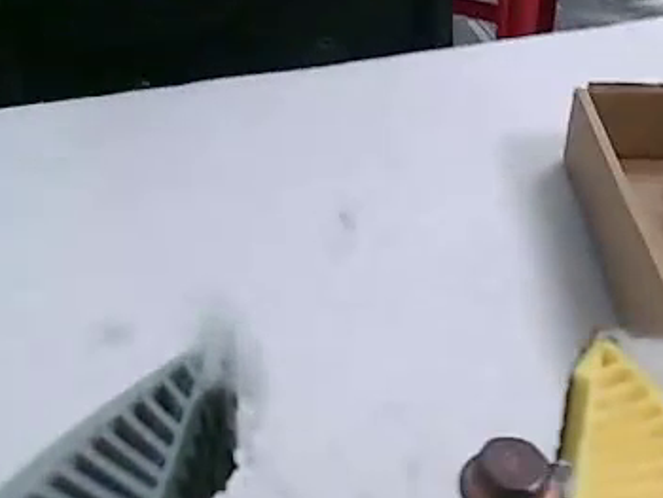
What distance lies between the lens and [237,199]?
0.403 m

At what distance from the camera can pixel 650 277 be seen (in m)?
0.325

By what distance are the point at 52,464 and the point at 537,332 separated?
27.5 centimetres

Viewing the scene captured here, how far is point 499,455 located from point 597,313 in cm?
19.3

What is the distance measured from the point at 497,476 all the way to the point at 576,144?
260 mm

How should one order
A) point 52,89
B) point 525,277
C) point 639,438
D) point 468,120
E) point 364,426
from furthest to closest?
point 52,89 → point 468,120 → point 525,277 → point 364,426 → point 639,438

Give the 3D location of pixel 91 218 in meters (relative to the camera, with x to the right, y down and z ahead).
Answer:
(-0.111, -0.014, 0.390)

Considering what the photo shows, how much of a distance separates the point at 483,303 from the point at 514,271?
25 mm

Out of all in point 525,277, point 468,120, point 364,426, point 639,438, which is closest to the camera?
point 639,438

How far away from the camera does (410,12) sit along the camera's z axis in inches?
33.15

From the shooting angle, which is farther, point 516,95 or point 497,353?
point 516,95

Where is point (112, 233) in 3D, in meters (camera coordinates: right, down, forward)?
(-0.099, -0.007, 0.383)

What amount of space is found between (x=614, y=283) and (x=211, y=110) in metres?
0.222

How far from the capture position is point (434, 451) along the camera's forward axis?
30.5 cm

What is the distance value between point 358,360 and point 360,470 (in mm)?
49

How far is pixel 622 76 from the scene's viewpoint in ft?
1.601

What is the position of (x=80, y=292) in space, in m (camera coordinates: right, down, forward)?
(-0.106, 0.018, 0.357)

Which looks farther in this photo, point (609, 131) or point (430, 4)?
point (430, 4)

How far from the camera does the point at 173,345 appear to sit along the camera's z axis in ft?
1.107

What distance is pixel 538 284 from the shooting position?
36.8cm

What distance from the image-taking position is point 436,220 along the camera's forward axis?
39.6 centimetres

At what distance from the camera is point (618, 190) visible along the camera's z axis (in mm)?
352
